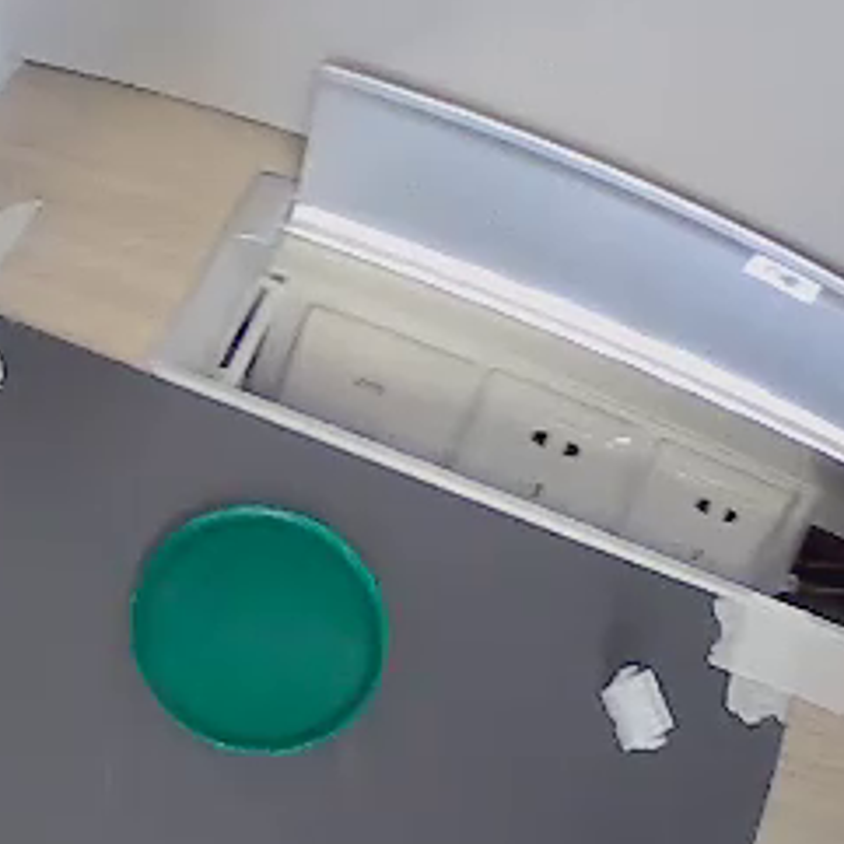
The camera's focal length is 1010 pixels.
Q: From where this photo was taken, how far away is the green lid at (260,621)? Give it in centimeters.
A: 33.2 cm, roughly.
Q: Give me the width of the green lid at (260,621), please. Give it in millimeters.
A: About 86 mm, judging by the image.
